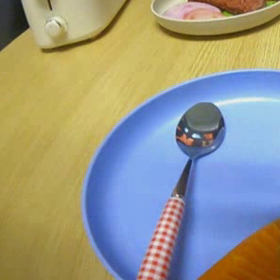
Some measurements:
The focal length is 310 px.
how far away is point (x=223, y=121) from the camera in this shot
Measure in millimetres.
225 millimetres.
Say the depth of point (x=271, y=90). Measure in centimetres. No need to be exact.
It's roughly 23 centimetres from the lens.
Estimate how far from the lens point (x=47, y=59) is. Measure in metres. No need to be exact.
0.44 metres from the camera.
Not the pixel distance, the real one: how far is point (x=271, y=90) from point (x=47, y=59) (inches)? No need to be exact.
My estimate is 13 inches.
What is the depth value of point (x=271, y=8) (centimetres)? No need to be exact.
I'd estimate 31 centimetres.
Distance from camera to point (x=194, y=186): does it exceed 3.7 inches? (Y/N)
Y.
